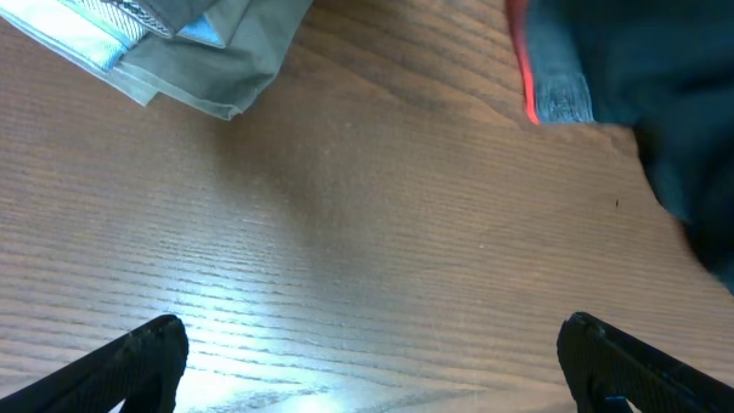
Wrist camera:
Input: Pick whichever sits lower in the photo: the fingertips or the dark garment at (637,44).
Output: the fingertips
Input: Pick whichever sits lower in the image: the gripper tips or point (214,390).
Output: point (214,390)
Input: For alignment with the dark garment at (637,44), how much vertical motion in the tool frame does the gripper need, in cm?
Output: 4.7 up
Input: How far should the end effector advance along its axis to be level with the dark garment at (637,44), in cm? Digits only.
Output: 21.9
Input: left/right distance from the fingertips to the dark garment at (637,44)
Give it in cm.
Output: 18.2 right
